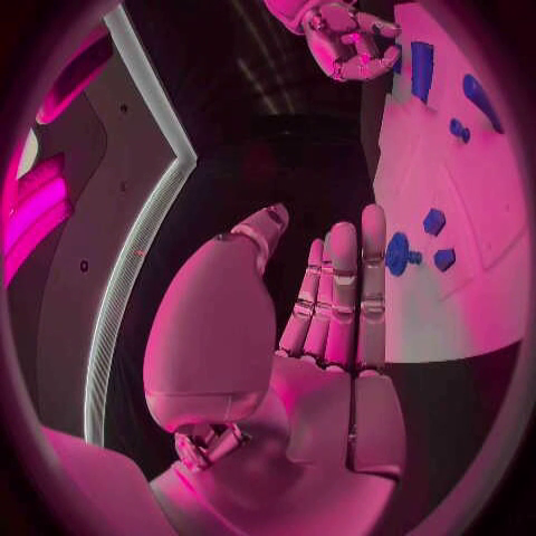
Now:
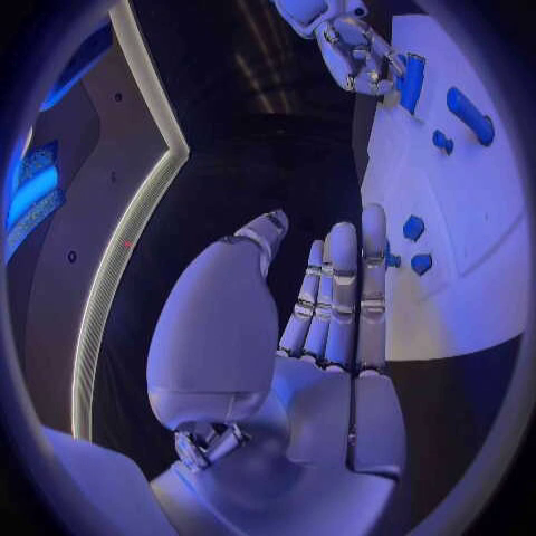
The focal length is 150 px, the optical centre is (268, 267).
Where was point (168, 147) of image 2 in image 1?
[175, 156]
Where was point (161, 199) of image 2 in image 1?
[171, 207]
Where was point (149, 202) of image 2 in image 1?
[159, 211]
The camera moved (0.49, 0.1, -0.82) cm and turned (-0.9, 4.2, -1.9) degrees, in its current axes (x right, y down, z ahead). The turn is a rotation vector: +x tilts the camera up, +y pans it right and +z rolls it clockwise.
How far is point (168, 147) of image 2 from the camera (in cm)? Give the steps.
Match in image 1: (175, 156)
Lens distortion: too large to triangulate
Estimated depth ≈ 121.7 cm
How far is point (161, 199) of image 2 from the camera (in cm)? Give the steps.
Match in image 1: (171, 207)
Lens distortion: too large to triangulate
Estimated depth ≈ 119.0 cm
